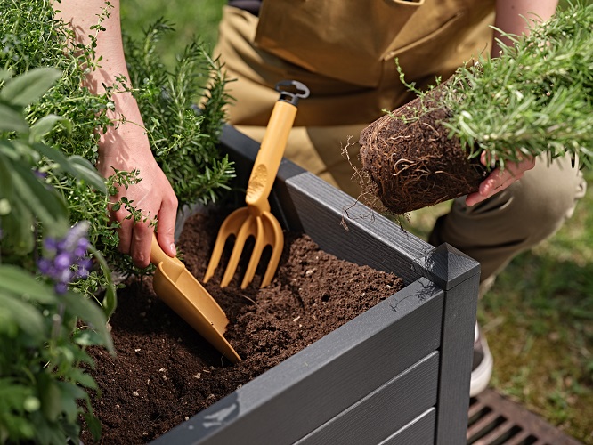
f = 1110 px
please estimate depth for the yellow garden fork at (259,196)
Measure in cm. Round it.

The yellow garden fork at (259,196) appears at a camera distance of 136 centimetres.

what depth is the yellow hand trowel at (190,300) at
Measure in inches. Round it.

The distance between the lens and the yellow hand trowel at (190,300) is 49 inches.

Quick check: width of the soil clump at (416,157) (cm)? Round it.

The real width of the soil clump at (416,157) is roughly 12 centimetres.

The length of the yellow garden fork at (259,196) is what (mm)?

The length of the yellow garden fork at (259,196) is about 270 millimetres.

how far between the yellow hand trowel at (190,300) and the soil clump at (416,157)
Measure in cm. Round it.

The real-world distance between the yellow hand trowel at (190,300) and the soil clump at (416,157) is approximately 31 centimetres.

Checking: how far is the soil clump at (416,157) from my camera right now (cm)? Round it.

In this image, the depth of the soil clump at (416,157) is roughly 115 centimetres.

